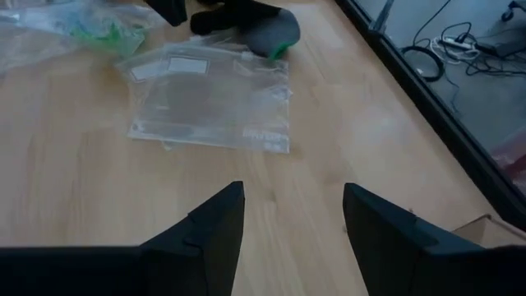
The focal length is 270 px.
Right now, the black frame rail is 0.269 meters from the gripper tips.
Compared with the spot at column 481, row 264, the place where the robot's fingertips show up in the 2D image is higher.
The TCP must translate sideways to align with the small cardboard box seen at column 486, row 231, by 0.152 meters right.
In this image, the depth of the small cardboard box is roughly 0.195 meters.
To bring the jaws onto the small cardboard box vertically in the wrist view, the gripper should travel 0.070 meters down.
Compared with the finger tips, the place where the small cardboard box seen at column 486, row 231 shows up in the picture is lower.
